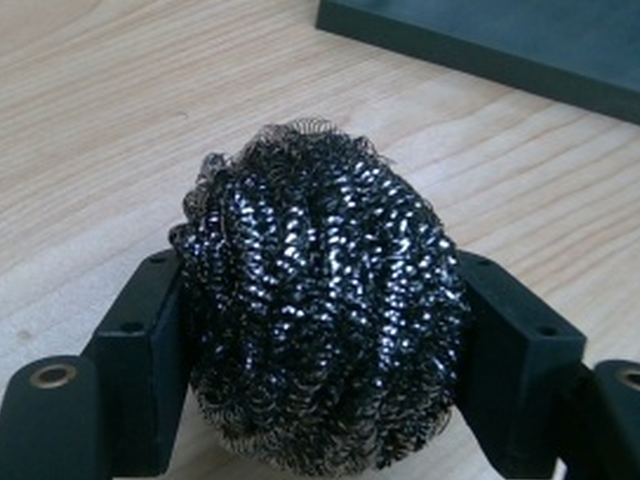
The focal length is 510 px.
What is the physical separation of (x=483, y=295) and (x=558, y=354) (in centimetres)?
1.4

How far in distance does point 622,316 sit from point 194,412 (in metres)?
0.13

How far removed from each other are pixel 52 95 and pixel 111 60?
2.4 centimetres

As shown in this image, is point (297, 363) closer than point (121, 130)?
Yes

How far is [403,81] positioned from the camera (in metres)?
0.19

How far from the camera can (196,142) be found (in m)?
0.16

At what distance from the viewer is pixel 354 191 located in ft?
0.27

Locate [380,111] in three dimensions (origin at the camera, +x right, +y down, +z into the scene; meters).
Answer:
(0.020, -0.045, 0.184)

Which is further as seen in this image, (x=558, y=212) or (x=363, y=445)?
(x=558, y=212)

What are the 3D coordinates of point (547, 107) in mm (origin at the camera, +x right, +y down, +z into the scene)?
(83, -49, 201)

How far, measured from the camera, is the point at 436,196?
172mm

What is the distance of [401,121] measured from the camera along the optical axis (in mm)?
184

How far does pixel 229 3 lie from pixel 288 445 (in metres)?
0.17

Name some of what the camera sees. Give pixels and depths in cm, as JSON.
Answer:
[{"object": "steel wool ball", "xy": [318, 297], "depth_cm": 7.3}]

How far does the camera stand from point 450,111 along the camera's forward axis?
0.19 meters

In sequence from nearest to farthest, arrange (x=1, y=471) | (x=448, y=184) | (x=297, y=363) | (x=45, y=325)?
(x=1, y=471)
(x=297, y=363)
(x=45, y=325)
(x=448, y=184)

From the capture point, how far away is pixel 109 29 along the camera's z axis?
0.18 m

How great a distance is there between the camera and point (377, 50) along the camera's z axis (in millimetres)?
198
